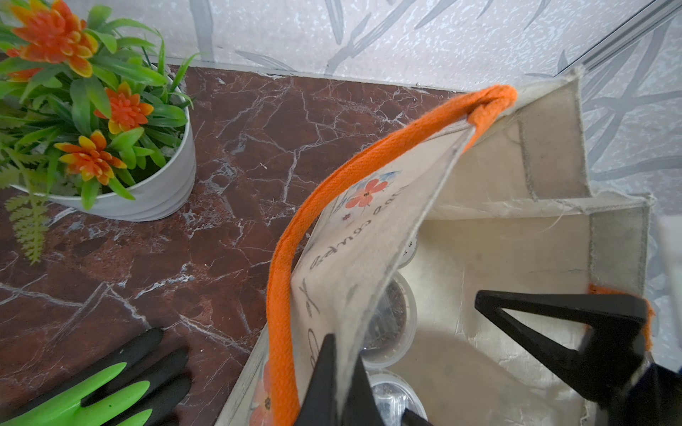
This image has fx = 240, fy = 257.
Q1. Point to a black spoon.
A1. Can't see any black spoon

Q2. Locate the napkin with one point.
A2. Napkin not visible

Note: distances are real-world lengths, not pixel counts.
Q3. what is distance between the spot at x=236, y=406 and the spot at x=489, y=65
Round it. Write numbers in words.
A3. Seventy-three centimetres

Q4. Could you check which is nearer to the camera, the spot at x=269, y=240 or the spot at x=509, y=165?
A4. The spot at x=509, y=165

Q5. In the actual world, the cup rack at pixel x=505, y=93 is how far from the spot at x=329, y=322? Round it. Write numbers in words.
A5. No cup rack in view

Q6. Give the pixel coordinates of the white flower pot.
A6. x=147, y=192

